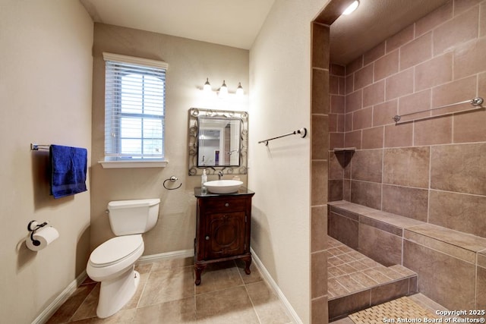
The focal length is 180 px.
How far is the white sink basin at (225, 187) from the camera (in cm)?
173.5
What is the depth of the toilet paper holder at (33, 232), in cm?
115.6
